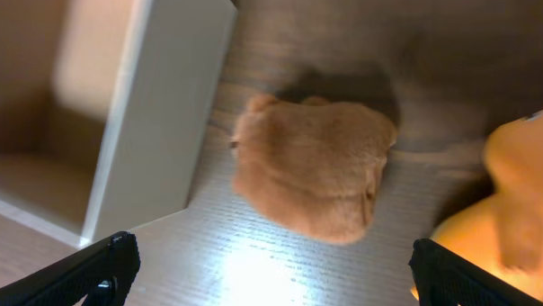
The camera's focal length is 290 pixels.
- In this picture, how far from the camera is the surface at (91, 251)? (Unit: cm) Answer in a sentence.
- It's roughly 7.9 centimeters from the lens.
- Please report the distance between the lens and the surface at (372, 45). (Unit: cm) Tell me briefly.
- 22.1 centimeters or so.
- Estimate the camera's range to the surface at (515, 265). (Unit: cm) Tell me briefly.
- Approximately 13.8 centimeters.
